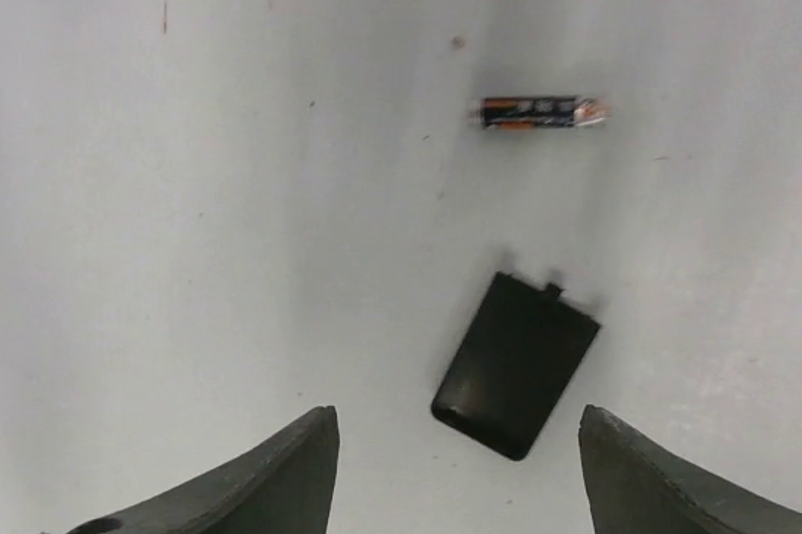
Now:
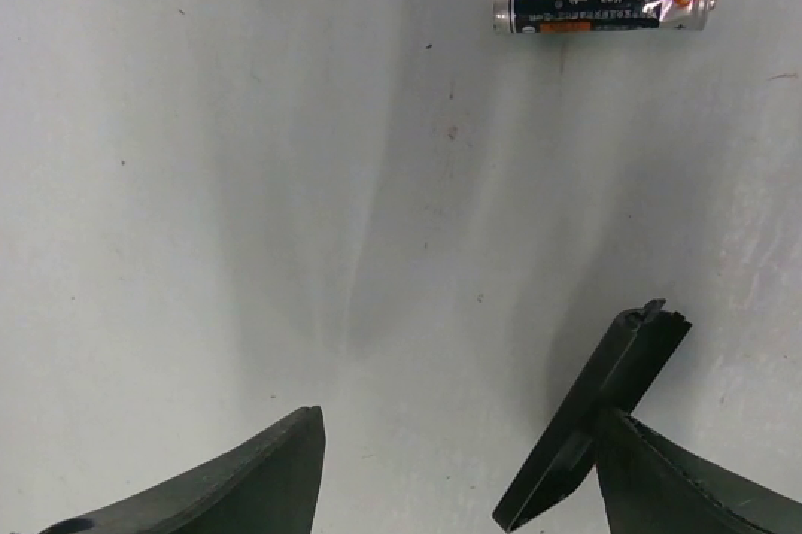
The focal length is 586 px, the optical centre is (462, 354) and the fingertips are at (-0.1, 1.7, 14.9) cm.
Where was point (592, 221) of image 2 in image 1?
[538, 254]
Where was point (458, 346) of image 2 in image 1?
[444, 350]
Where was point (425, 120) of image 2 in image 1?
[422, 185]
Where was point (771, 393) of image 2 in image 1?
[674, 381]
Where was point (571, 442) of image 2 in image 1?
[527, 417]
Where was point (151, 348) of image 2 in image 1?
[205, 357]
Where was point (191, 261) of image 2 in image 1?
[246, 288]
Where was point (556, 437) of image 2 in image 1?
[516, 414]
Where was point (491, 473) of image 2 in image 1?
[470, 452]
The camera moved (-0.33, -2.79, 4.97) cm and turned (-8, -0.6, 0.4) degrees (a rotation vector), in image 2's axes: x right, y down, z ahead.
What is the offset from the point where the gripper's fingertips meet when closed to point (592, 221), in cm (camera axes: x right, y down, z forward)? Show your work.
Match in image 1: (538, 254)
Lens distortion: small
With the camera's turn undone = (538, 254) rotated by (8, 0.6, -0.4) degrees = (546, 166)
Disparity in y = 166 − 221 = -55 px
Pixels from centre = 166 − 354 = -188 px
Depth = (focal length × move down − pixels from centre × move ahead) / disparity = (586 × (-2.79) − (-188) × 4.97) / (-55) = (-1634.94 − (-934.36)) / (-55) = -700.58 / (-55) = 12.7 cm
Right of the camera = (x − centre x) × depth / focal length = (592 − 462) × 12.7 / 586 = 2.8 cm
Down from the camera = (y − centre y) × depth / focal length = (221 − 354) × 12.7 / 586 = -2.9 cm
Offset = (right, down, depth) − fingertips = (2.8, -2.9, 12.7) − (-0.1, 1.7, 14.9) = (2.9, -4.6, -2.2) cm
Is that point where the fingertips would close? no
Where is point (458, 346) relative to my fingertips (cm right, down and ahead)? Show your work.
Match in image 1: (444, 350)
Lens distortion: small
With the camera's turn undone = (444, 350) rotated by (8, 0.6, -0.4) degrees = (450, 268)
Disparity in y = 268 − 346 = -78 px
Pixels from centre = 268 − 354 = -86 px
Depth = (focal length × move down − pixels from centre × move ahead) / disparity = (586 × (-2.79) − (-86) × 4.97) / (-78) = (-1634.94 − (-427.42)) / (-78) = -1207.52 / (-78) = 15.5 cm
Right of the camera = (x − centre x) × depth / focal length = (458 − 462) × 15.5 / 586 = -0.1 cm
Down from the camera = (y − centre y) × depth / focal length = (346 − 354) × 15.5 / 586 = -0.2 cm
Offset = (right, down, depth) − fingertips = (-0.1, -0.2, 15.5) − (-0.1, 1.7, 14.9) = (0.0, -1.9, 0.6) cm
Is that point where the fingertips would close? no
